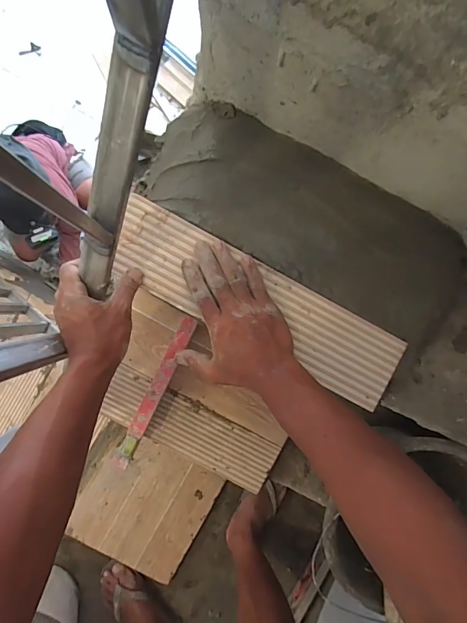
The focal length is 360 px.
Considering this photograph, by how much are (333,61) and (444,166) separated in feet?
0.513

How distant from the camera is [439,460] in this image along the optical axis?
2.212 feet

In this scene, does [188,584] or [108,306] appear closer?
[108,306]

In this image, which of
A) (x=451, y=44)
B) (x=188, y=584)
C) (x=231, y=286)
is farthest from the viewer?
(x=188, y=584)

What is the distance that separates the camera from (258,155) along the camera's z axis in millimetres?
471

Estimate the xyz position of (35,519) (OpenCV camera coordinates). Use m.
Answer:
(-0.140, 0.147, 0.258)

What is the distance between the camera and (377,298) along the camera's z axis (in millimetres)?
486

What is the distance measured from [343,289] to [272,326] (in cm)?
12.0

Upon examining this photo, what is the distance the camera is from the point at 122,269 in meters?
0.441

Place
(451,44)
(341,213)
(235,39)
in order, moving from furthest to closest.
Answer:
(341,213) > (235,39) > (451,44)

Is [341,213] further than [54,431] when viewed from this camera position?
Yes

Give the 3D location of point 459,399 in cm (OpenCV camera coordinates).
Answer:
(31.8, 12.4, 51.3)

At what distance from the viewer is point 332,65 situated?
31.7 centimetres

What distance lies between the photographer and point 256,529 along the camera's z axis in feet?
3.033

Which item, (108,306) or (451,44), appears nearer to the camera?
(451,44)

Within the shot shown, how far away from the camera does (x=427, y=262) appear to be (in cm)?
48.7

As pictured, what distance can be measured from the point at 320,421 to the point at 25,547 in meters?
0.249

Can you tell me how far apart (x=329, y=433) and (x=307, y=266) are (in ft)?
0.718

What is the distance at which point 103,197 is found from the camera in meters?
0.341

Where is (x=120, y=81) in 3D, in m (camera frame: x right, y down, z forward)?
(-0.086, -0.176, 0.279)

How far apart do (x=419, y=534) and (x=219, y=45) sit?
464mm

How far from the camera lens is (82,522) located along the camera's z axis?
3.021 ft

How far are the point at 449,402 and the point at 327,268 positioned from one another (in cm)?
25.7
